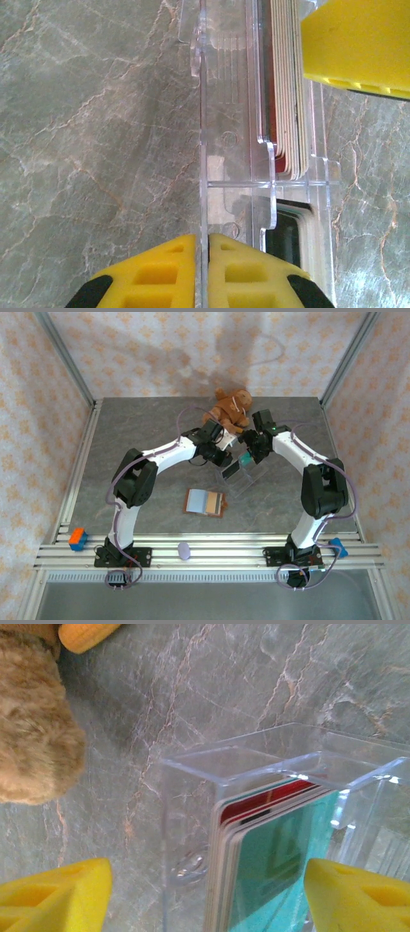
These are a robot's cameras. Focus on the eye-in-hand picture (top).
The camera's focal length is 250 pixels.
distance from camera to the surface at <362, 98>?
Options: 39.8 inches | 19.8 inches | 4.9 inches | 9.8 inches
9.8 inches

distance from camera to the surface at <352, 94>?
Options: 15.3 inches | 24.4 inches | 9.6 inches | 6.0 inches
9.6 inches

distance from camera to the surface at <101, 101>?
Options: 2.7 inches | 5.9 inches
5.9 inches

